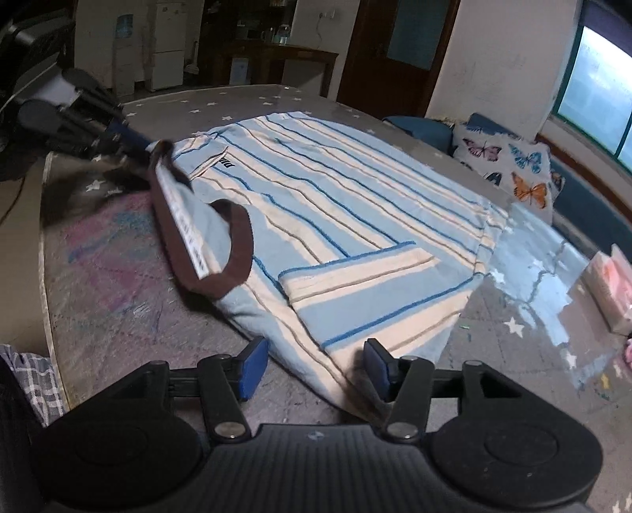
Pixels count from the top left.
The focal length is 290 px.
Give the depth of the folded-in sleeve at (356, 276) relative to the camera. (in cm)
~21.7 centimetres
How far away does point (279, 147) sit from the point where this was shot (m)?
~0.384 metres
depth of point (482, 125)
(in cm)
~143.7 centimetres
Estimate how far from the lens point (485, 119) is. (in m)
~1.438 metres
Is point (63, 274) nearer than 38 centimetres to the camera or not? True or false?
true
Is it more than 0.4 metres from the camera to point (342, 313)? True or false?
false
